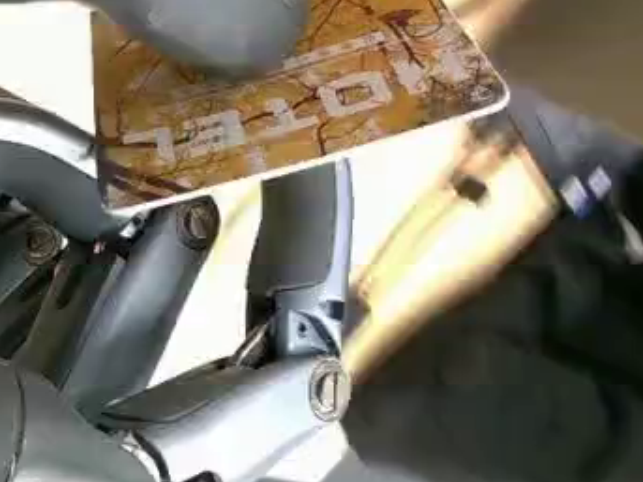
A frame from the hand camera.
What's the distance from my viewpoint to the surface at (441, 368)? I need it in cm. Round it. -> 57 cm, roughly.
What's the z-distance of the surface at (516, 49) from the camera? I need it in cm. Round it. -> Estimated at 46 cm.
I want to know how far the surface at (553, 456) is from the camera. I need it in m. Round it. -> It's 0.55 m away.
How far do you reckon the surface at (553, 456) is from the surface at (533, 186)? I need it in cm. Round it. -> approx 20 cm
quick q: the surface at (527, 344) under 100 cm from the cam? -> yes
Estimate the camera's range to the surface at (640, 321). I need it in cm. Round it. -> I'd say 64 cm.
